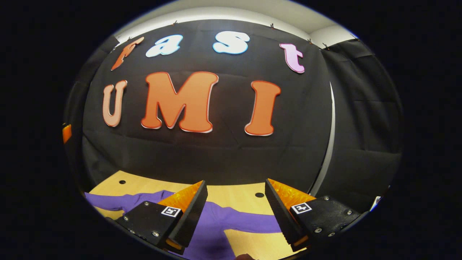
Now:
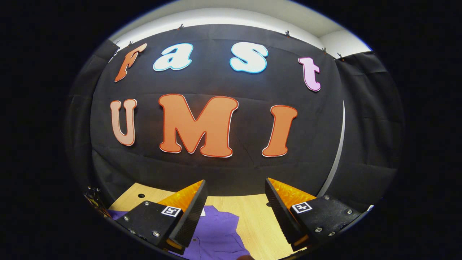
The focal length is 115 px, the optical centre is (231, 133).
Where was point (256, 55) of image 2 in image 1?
[237, 40]
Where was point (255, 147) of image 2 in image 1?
[237, 122]
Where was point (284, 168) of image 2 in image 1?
[272, 152]
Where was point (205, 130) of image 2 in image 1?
[185, 103]
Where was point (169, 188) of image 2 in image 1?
[151, 174]
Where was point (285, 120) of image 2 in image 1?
[268, 96]
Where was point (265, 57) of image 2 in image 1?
[246, 42]
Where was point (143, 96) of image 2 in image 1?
[133, 77]
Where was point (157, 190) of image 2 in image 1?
[140, 177]
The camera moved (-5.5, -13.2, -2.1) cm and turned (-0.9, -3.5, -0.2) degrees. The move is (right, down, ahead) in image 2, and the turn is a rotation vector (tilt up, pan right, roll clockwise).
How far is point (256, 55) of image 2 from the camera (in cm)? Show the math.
Match in image 1: (237, 40)
Lens distortion: too large to triangulate
Depth by eye ≈ 41.6 cm
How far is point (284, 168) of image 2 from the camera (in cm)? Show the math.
Match in image 1: (272, 152)
Lens distortion: too large to triangulate
Depth by eye ≈ 60.8 cm
